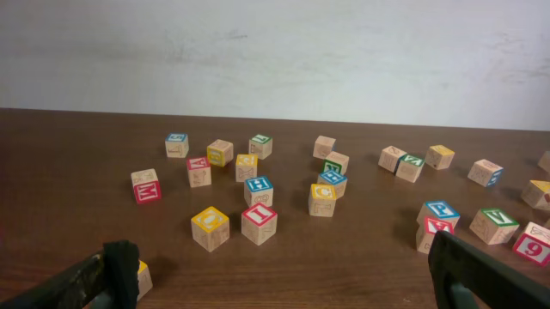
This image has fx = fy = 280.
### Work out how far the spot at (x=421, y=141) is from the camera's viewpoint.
The spot at (x=421, y=141) sits about 58.6 centimetres away.

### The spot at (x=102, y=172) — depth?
The depth is 41.6 centimetres.

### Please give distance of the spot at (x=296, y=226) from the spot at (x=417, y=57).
Just about 46.1 centimetres.

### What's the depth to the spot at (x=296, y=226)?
It's about 34.5 centimetres away.

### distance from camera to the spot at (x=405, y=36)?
Close to 55.6 centimetres.

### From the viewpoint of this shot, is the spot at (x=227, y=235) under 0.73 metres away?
yes

